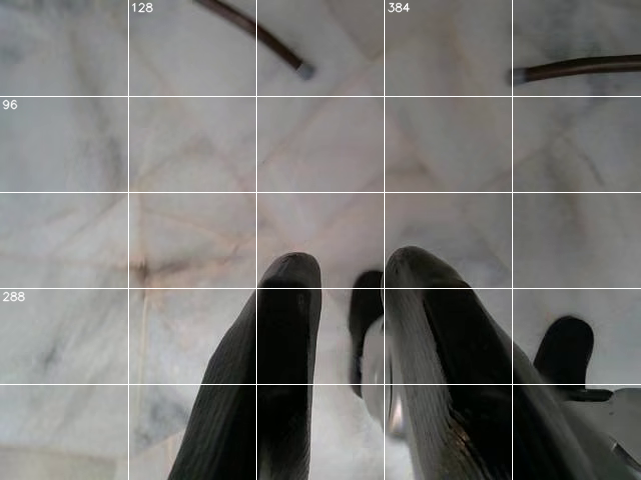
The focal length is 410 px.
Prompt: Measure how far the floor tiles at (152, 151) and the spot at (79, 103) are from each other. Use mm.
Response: Approximately 161 mm

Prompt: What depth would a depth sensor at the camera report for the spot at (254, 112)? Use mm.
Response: Approximately 682 mm

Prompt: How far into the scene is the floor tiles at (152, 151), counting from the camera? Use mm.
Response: Approximately 693 mm

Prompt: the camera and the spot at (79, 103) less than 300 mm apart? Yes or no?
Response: No

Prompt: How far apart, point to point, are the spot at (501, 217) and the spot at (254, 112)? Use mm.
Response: Approximately 438 mm

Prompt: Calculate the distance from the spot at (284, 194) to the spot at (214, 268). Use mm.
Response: Approximately 168 mm

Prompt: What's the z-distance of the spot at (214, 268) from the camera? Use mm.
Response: Approximately 675 mm

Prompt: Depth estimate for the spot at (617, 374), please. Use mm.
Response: Approximately 641 mm

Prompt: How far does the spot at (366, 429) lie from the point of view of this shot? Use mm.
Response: Approximately 643 mm

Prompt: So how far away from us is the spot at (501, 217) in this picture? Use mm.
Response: Approximately 655 mm

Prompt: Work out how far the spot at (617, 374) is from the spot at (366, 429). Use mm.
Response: Approximately 404 mm

